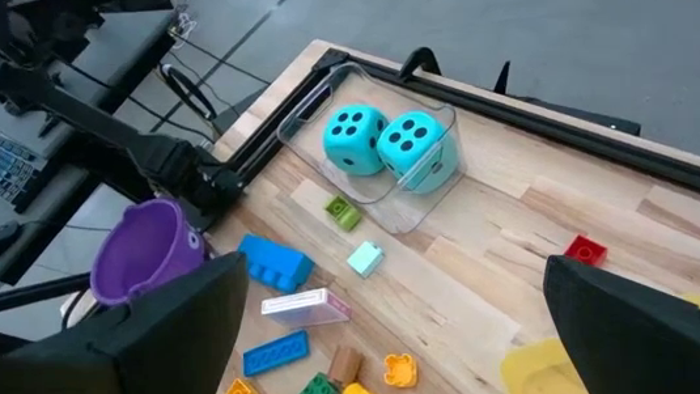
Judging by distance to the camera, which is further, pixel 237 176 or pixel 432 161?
pixel 237 176

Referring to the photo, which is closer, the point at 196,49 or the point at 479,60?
the point at 479,60

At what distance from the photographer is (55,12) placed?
14.47 inches

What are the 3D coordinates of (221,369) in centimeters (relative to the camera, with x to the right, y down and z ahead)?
(-2.8, 3.8, 9.3)

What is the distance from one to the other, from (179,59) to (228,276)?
3697 millimetres

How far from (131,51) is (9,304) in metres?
0.644

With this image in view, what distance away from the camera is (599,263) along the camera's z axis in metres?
0.445

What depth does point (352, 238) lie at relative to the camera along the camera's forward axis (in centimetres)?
62.0

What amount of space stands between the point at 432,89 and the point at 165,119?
7.484ft

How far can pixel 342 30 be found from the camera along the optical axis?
2586 mm

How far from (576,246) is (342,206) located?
318 mm

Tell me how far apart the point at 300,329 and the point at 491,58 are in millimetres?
1721

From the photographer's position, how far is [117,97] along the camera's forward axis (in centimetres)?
100.2

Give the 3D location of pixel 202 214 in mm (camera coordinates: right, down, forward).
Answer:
(-265, 31, 766)

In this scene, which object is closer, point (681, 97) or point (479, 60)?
point (681, 97)

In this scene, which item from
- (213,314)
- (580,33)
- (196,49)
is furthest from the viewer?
(196,49)

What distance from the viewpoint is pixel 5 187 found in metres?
1.047

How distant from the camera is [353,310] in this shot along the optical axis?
557mm

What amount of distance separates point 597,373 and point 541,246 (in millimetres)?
442

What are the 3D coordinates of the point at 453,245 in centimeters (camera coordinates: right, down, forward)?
(13.3, 6.2, 54.3)

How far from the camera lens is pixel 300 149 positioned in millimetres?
777

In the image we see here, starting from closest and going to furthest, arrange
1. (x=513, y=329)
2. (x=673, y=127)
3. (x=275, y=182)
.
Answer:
(x=513, y=329) → (x=275, y=182) → (x=673, y=127)

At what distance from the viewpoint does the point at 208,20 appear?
11.549 feet
